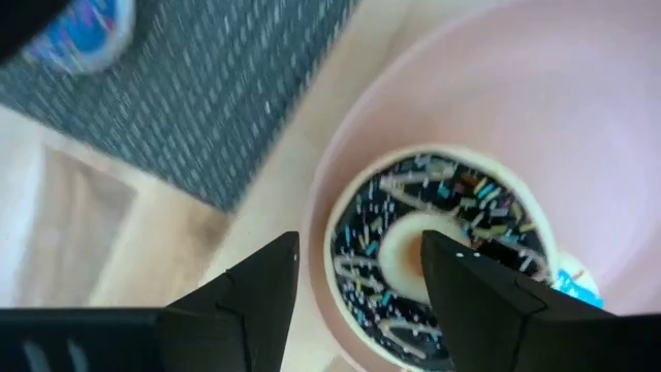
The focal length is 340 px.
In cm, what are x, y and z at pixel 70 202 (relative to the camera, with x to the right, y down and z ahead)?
(-11.8, 0.6, 14.9)

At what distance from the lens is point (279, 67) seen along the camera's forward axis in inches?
5.15

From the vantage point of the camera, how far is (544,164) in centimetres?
14.6

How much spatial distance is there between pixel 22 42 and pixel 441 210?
0.149 metres

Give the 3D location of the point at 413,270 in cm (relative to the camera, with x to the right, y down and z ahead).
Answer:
(2.9, 2.9, 12.1)

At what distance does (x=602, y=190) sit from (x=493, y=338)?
128 mm

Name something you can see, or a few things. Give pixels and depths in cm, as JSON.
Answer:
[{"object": "dark brown donut", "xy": [477, 211], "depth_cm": 10.9}]

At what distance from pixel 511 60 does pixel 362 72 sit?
0.185 feet

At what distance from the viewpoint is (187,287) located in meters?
0.169

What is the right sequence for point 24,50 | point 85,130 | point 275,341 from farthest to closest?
point 85,130 → point 24,50 → point 275,341

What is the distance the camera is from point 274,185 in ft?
0.493

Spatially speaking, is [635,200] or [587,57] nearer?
[587,57]

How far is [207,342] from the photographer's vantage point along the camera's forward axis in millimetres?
46

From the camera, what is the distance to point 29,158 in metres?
0.140

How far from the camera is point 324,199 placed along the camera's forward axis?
5.30 inches

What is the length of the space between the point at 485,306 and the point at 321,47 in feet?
0.346

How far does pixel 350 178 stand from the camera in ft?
0.444

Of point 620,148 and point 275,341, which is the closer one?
point 275,341
